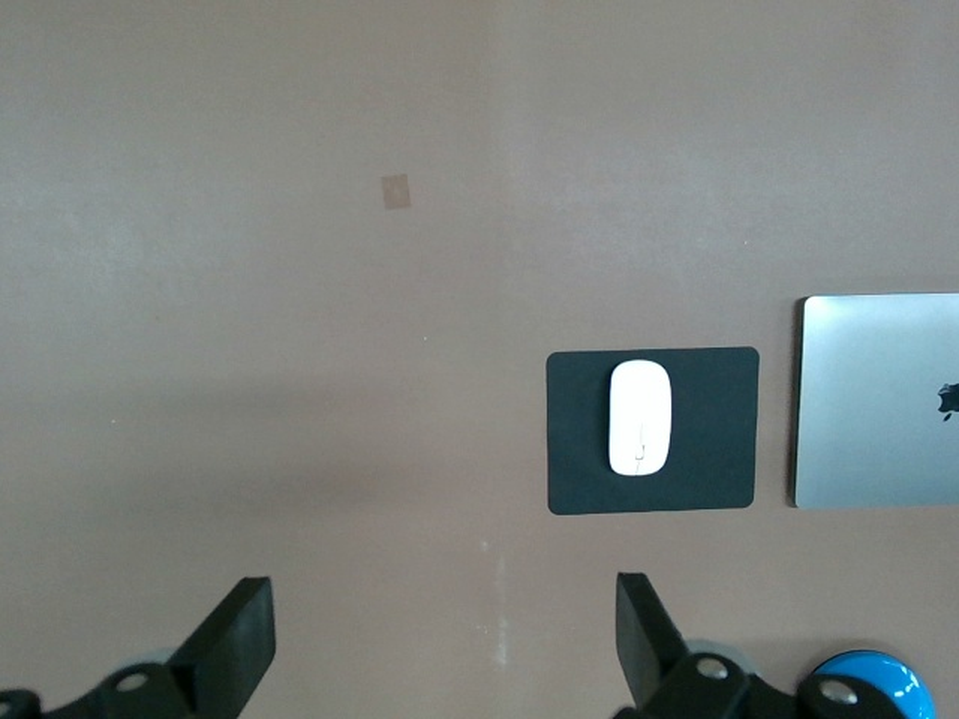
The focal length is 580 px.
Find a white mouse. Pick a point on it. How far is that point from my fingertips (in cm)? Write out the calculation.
Where the fingertips would meet: at (447, 585), depth ≈ 16.4 cm
White mouse: at (640, 390), depth ≈ 55.5 cm
Forward = object depth - fingertip depth = 55.5 - 16.4 = 39.1 cm
Right of the fingertips ≈ 16.0 cm
Down from the fingertips ≈ -3.9 cm
Straight-line distance = √(forward² + right² + down²) = √(39.1² + 16.0² + (-3.9)²) = 42.4 cm
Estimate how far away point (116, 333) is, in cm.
54.4
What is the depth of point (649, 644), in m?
0.116
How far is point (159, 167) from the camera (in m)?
0.524
